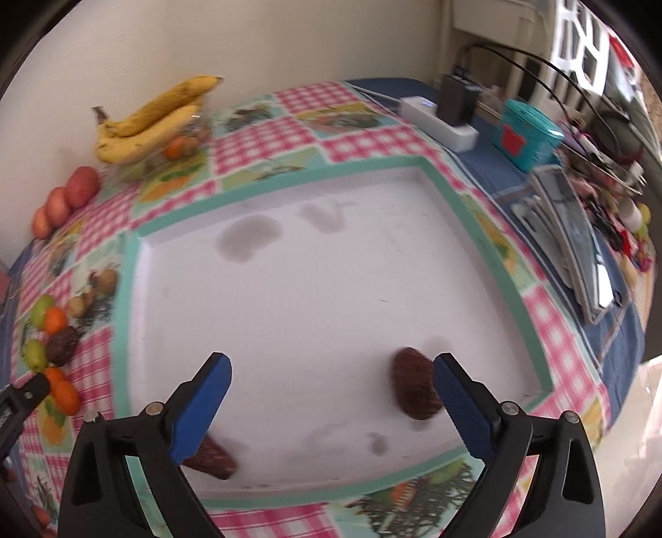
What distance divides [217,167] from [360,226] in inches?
7.27

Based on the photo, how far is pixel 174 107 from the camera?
0.244 meters

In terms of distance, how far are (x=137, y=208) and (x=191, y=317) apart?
18.9 cm

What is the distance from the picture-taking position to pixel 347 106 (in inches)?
12.62

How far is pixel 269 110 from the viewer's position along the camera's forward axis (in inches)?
13.05

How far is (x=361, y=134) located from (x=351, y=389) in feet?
0.875

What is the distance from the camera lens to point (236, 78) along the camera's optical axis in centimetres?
32.0

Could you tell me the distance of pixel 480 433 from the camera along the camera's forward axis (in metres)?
0.061

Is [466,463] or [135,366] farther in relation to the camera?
[135,366]

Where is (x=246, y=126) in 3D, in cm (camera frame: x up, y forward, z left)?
(23.6, 31.2, 12.4)

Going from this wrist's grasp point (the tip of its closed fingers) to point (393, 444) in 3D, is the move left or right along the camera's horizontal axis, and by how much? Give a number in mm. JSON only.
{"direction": "right", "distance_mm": 37}

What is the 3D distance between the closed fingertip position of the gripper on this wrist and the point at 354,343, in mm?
34

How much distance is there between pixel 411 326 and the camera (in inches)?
6.41

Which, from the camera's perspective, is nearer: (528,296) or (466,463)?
(466,463)

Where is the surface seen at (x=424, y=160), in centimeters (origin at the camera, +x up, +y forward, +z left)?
(11.6, 20.6, -8.9)

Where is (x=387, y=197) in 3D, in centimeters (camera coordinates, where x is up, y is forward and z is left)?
(7.9, 21.8, -5.2)

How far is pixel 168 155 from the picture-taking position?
27.2 centimetres

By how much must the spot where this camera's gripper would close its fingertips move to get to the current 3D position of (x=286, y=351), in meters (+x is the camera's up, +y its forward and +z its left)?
(-0.007, 0.030, 0.030)

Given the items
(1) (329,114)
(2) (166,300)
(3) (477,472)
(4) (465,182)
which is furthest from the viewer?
(1) (329,114)

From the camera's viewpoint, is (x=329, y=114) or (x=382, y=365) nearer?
(x=382, y=365)

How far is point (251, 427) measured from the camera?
137 millimetres

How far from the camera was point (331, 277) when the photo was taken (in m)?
0.183

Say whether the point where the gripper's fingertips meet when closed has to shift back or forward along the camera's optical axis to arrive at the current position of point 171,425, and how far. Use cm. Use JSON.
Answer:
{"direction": "back", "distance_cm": 7.2}

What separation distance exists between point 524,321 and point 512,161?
260mm

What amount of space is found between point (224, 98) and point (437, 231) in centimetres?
43.5

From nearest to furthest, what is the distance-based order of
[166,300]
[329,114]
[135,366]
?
[135,366] → [166,300] → [329,114]

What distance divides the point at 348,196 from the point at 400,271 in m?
0.087
